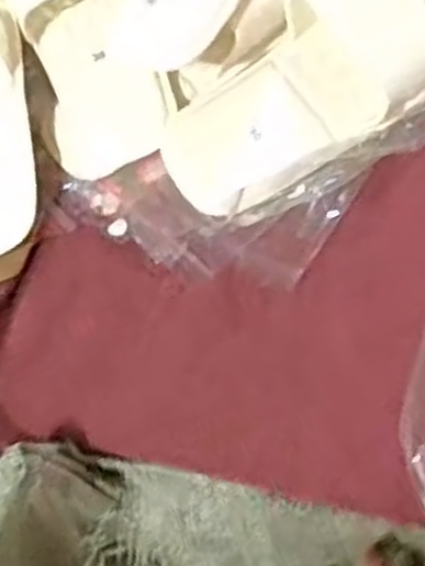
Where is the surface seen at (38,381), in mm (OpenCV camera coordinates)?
(-112, 62, 575)

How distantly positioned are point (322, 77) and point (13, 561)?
1.187 ft

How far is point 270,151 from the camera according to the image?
573 mm

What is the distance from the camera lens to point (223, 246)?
0.570 m

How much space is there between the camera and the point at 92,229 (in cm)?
60.1

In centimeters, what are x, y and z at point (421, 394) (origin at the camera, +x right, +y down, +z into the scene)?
(12.3, 6.5, 49.1)

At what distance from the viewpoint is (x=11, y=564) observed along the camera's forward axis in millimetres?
508

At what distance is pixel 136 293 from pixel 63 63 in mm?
194

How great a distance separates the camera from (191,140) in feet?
1.923

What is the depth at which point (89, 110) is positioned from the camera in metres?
0.630

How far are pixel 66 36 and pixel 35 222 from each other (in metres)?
0.143

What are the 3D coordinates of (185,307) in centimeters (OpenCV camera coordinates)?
(-1.8, 1.5, 56.7)

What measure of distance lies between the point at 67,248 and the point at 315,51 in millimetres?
226

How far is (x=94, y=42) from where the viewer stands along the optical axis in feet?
2.041

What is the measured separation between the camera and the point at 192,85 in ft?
2.039

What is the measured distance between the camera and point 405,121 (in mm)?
558

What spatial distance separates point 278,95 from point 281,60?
35mm

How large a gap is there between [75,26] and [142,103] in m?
0.082
